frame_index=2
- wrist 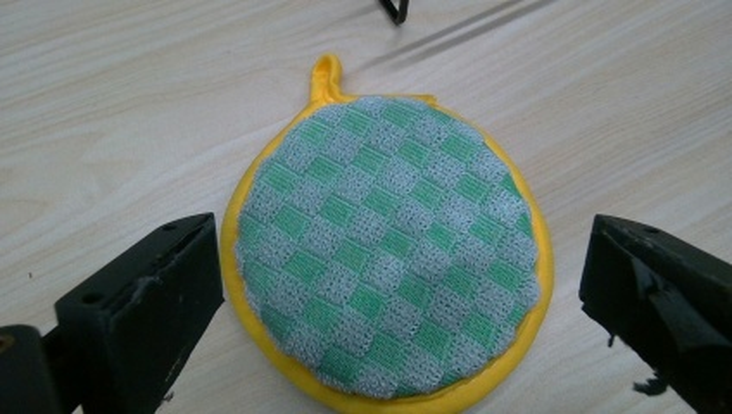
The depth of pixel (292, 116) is 17.2 cm.
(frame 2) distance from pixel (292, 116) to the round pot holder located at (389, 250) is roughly 8.1 cm
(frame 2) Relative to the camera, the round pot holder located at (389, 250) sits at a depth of 13.1 cm.
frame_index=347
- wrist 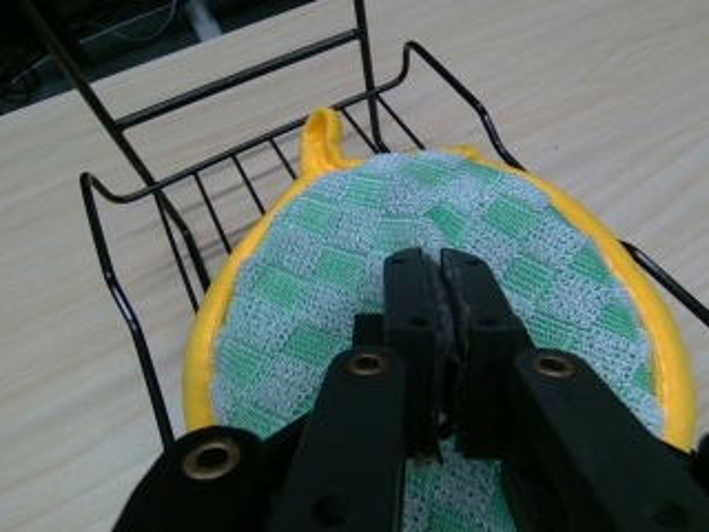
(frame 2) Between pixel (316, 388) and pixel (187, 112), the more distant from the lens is pixel (187, 112).
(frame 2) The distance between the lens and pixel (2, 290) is 14.8 cm.
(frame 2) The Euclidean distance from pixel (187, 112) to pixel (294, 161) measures 6.7 cm.
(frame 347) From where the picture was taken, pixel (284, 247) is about 14.1 cm away.
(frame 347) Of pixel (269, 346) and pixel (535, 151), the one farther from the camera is pixel (535, 151).
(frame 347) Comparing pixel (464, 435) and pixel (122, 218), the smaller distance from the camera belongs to pixel (464, 435).
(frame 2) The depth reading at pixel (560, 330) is 15.1 cm.
